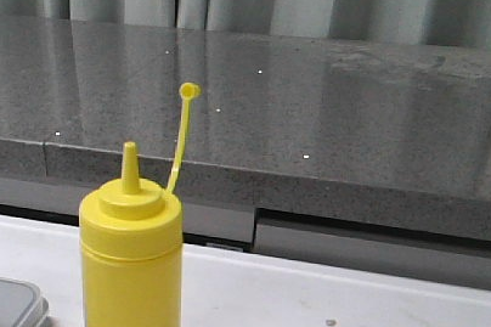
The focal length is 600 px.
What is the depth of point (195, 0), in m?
1.11
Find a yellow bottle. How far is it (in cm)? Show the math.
Location: (131, 215)
Endpoints: (83, 269), (180, 272)
Size in pixels = sqrt((180 - 83)**2 + (272 - 269)**2) = 97 px
True size ~ 5.8 cm
Distance from the camera = focal length * true size / size in pixels = 600 * 5.8 / 97 = 35.9 cm
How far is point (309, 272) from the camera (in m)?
0.58
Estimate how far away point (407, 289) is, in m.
0.56
